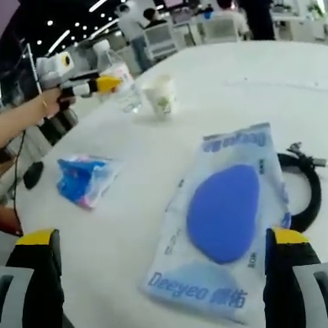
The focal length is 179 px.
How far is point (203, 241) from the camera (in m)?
0.152
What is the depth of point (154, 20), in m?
2.290
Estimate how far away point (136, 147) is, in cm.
34.1
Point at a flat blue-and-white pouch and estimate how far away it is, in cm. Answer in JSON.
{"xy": [225, 215], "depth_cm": 16.0}
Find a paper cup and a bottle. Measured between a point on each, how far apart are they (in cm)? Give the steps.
Paper cup: pixel (161, 94), depth ≈ 33.8 cm
Bottle: pixel (123, 87), depth ≈ 33.9 cm
Difference across the image ≈ 7.9 cm
Depth difference = 33.9 - 33.8 = 0.1 cm
Straight-line distance = sqrt(difference across the image^2 + depth difference^2) = sqrt(7.9^2 + 0.1^2) = 7.9 cm
